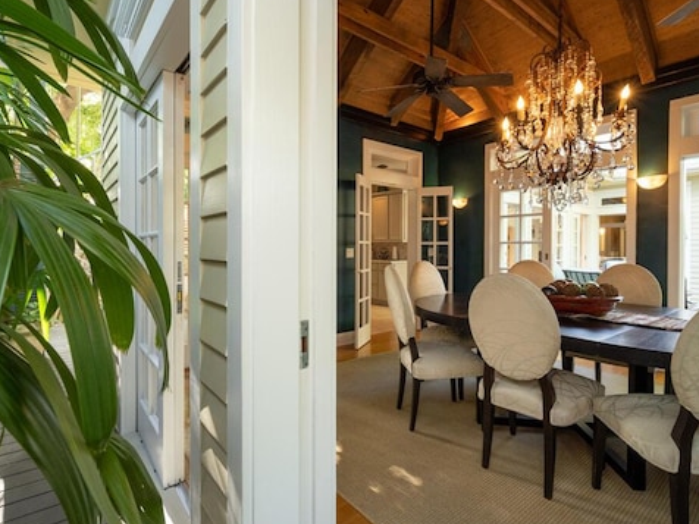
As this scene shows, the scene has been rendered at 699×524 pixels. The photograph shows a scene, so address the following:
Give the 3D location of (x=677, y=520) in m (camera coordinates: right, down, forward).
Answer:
(1.20, 0.94, 1.52)

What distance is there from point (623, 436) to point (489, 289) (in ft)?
2.62

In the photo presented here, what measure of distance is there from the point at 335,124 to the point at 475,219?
5.30 m

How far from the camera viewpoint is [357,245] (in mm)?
5073

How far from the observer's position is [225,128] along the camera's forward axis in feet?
3.23

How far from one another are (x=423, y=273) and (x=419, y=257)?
8.21 ft

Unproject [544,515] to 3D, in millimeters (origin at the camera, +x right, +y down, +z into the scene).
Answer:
(859, 1119, 1828)

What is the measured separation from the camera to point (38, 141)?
0.60 metres

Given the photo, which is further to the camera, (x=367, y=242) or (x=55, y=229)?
(x=367, y=242)

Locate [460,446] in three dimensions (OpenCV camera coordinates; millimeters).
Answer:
(654, 1089, 2420)

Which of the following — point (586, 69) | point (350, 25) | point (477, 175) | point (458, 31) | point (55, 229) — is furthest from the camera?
point (477, 175)

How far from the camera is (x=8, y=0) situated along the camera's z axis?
420 millimetres

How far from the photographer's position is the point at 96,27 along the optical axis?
656mm

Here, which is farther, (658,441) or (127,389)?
(127,389)

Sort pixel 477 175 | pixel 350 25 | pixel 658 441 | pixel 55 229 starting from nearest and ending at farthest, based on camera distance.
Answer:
pixel 55 229
pixel 658 441
pixel 350 25
pixel 477 175

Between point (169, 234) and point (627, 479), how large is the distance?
2545 mm

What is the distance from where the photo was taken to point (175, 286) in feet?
6.03

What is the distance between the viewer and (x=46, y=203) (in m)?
0.42

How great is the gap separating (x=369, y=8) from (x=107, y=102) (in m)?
3.03

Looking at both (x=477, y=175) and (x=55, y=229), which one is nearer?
(x=55, y=229)

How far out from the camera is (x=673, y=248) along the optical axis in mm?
4096

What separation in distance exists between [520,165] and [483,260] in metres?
2.56

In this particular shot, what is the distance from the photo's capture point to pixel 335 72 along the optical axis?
0.95 meters
